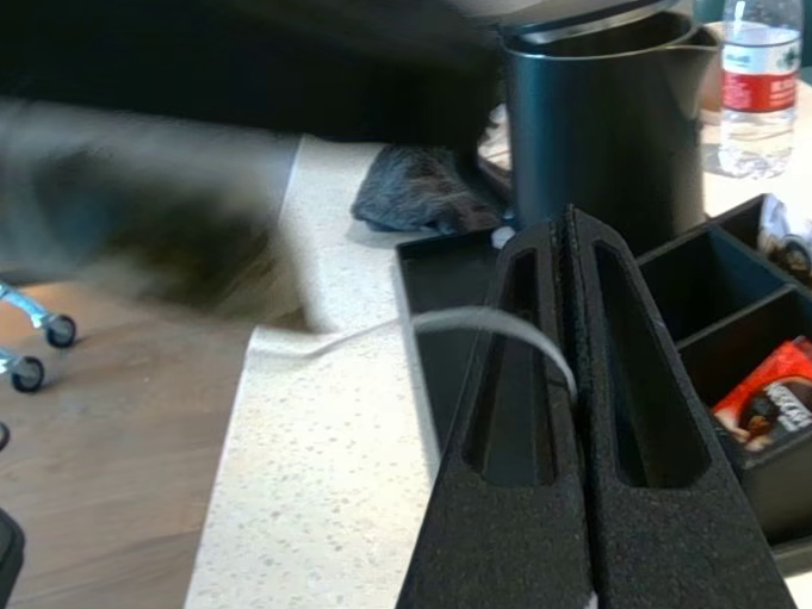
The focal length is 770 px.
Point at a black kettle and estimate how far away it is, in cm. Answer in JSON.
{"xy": [609, 56], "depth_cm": 44.1}
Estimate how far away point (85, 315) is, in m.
2.339
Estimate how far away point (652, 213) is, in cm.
49.0
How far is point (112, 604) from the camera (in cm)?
137.4
